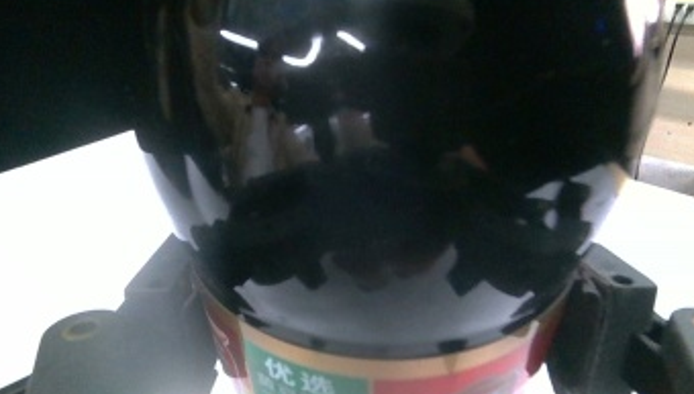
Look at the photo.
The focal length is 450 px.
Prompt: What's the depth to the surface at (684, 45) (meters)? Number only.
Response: 1.099

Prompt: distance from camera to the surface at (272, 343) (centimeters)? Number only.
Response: 6.5

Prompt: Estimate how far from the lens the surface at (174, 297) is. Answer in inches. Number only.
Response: 2.9

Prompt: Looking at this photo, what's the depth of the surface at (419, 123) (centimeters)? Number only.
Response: 4.7

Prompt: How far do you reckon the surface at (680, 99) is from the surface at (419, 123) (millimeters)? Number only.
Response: 1408

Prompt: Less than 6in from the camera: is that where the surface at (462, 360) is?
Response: Yes

